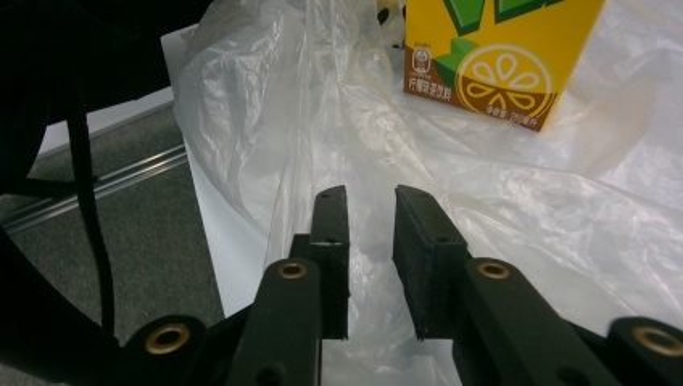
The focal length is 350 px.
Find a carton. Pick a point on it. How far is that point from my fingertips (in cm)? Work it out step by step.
Where the fingertips would meet: at (368, 213), depth ≈ 11.2 cm
Carton: at (500, 55), depth ≈ 12.9 cm
Forward = object depth - fingertip depth = 12.9 - 11.2 = 1.7 cm
Right of the fingertips ≈ 5.0 cm
Down from the fingertips ≈ -5.7 cm
Straight-line distance = sqrt(forward^2 + right^2 + down^2) = sqrt(1.7^2 + 5.0^2 + (-5.7)^2) = 7.8 cm
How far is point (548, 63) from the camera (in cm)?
12.2
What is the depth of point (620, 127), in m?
0.14
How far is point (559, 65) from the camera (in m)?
0.12
